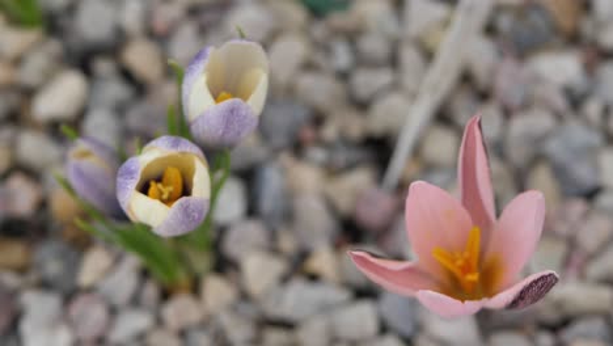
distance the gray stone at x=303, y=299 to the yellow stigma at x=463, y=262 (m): 0.08
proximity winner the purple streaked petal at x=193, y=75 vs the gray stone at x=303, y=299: purple streaked petal
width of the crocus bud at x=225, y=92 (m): 0.02
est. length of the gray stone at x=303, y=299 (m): 0.03
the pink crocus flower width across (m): 0.04
